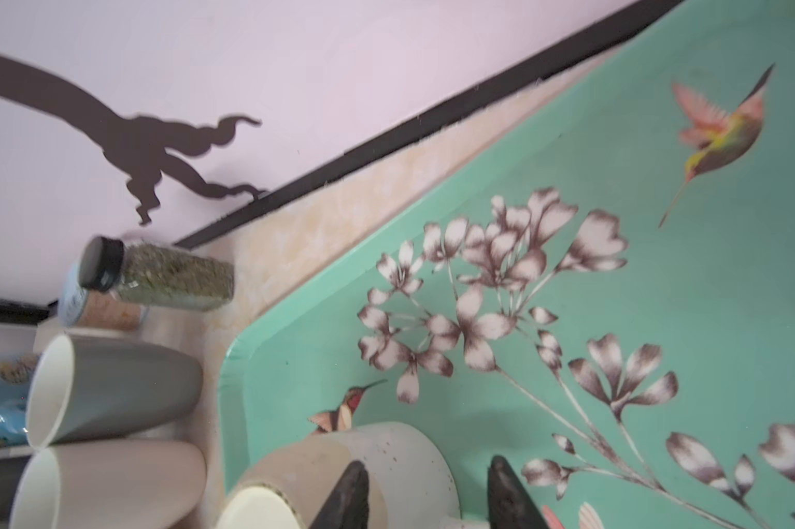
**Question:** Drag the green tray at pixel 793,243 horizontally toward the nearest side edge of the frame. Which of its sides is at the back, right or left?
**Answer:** left

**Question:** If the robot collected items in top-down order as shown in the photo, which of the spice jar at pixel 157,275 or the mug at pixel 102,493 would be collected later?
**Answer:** the mug

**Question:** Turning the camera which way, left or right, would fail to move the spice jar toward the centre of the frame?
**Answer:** right

